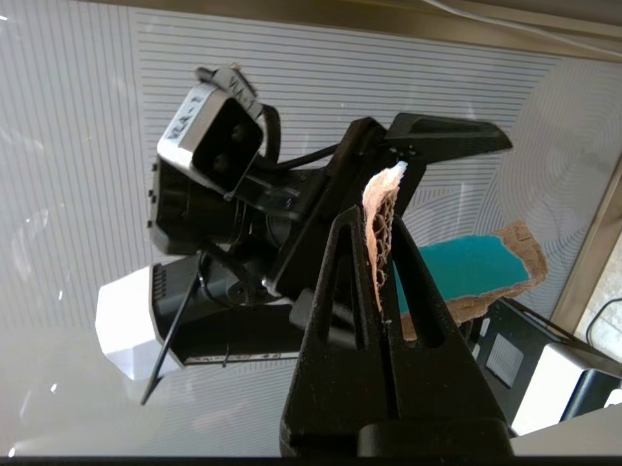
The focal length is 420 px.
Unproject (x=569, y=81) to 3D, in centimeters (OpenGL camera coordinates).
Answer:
(55.8, 32.7, -87.6)

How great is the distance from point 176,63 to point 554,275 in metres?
1.11

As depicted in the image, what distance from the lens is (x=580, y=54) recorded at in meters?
0.85

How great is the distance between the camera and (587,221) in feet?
3.65

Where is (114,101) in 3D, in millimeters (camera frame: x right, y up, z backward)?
(-284, 191, -619)

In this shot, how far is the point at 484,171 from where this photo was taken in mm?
899

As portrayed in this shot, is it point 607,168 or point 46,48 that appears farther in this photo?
point 607,168

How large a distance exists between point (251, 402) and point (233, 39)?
31.30 inches

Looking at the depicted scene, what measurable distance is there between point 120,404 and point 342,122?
72.5cm

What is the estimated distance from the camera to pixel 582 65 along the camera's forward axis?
86.8 cm

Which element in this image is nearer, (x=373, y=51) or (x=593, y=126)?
(x=373, y=51)

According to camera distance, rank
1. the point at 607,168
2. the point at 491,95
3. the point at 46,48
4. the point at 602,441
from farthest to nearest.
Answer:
the point at 607,168, the point at 491,95, the point at 46,48, the point at 602,441

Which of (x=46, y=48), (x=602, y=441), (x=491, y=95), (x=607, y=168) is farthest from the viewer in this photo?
(x=607, y=168)

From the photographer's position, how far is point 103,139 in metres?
0.64

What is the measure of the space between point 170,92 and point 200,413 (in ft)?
2.32

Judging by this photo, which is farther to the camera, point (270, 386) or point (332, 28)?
point (270, 386)

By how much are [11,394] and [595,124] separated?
1352mm

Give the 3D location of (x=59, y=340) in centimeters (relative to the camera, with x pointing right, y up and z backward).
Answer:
(-45.0, -19.2, -76.8)

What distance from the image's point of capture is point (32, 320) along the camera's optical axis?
735 millimetres

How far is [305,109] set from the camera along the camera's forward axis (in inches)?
27.91

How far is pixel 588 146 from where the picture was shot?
98.3cm

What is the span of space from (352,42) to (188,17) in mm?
251

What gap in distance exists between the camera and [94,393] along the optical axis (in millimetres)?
848
